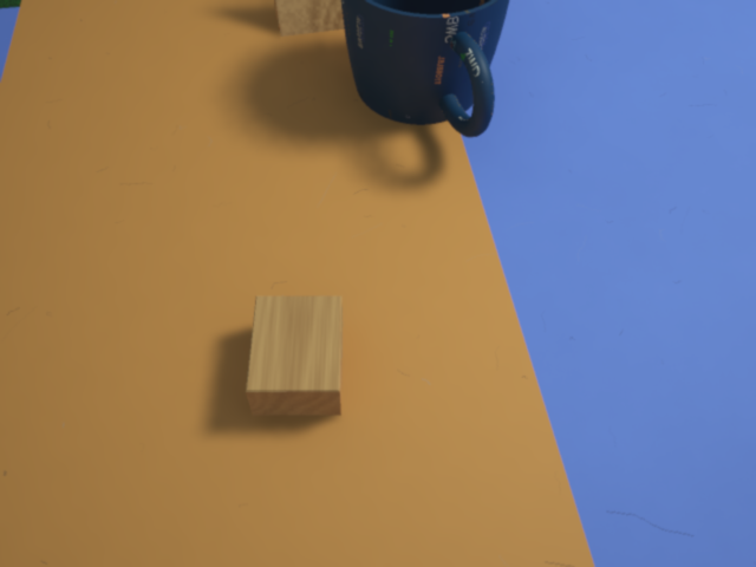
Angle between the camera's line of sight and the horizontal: 55 degrees
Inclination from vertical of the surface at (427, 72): 6 degrees
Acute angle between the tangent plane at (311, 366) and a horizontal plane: 0 degrees
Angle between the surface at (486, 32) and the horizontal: 87 degrees
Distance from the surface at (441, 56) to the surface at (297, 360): 17 cm
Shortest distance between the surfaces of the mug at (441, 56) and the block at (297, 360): 11 cm
